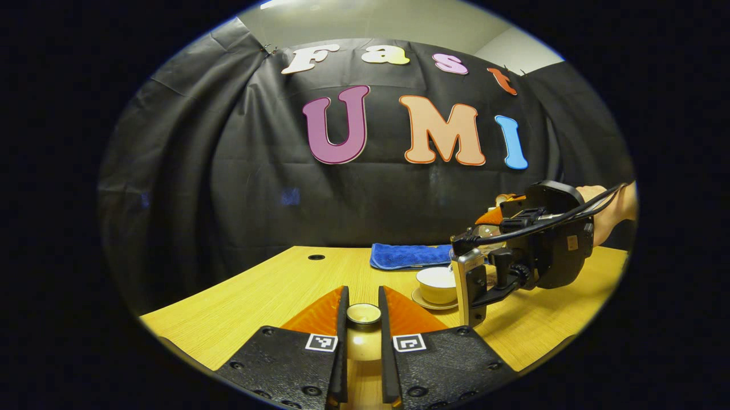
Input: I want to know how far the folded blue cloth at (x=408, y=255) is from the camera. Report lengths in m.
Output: 0.429 m
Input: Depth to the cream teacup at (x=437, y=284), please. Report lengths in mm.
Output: 235 mm
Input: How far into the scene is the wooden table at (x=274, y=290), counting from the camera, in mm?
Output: 285 mm
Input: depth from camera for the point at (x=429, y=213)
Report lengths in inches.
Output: 24.7 in
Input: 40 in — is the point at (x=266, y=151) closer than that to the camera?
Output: yep
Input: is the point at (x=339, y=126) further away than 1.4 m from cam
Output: nope
